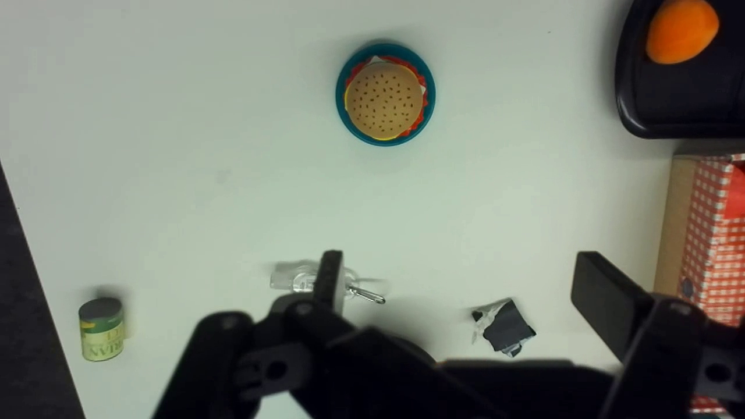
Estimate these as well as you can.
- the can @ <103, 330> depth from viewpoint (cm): 49.8
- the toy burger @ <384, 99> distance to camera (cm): 36.2
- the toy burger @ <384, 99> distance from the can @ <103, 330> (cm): 42.2
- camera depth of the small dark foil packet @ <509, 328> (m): 0.519
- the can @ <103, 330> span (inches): 2.9
